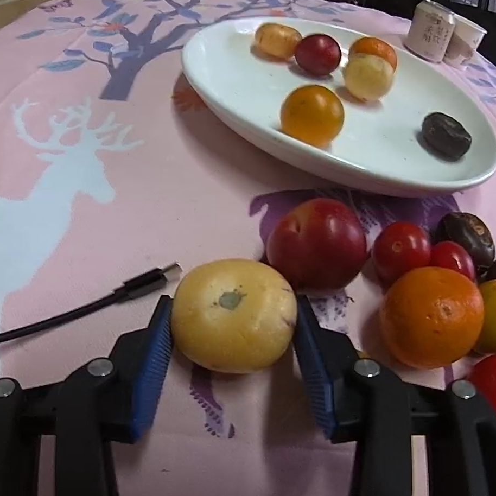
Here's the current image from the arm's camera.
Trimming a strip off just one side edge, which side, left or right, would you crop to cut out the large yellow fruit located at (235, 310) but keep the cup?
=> left
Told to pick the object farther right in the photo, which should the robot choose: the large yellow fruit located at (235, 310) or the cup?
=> the cup
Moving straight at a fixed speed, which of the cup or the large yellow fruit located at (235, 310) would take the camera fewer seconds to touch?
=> the large yellow fruit
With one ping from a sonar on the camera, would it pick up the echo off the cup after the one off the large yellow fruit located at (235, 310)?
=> yes
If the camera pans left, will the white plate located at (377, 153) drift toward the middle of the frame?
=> no
